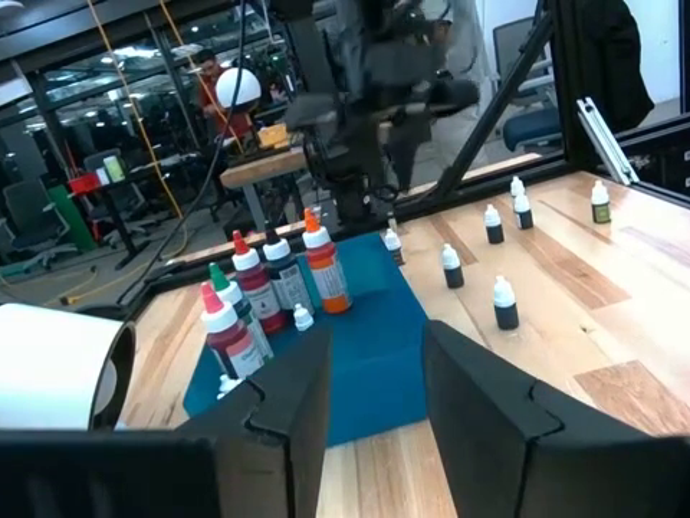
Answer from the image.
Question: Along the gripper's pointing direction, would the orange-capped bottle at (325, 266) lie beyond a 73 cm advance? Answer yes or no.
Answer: No

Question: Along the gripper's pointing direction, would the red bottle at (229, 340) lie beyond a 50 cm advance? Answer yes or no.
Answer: No

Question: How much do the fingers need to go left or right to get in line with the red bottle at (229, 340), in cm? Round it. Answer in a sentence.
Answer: The lateral move that lines the hand up with the red bottle at (229, 340) is 10 cm left.

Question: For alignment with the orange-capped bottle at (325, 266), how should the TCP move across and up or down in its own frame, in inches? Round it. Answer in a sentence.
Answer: The sideways and vertical offset from the gripper's axis to the orange-capped bottle at (325, 266) is 1 in left and 5 in down.

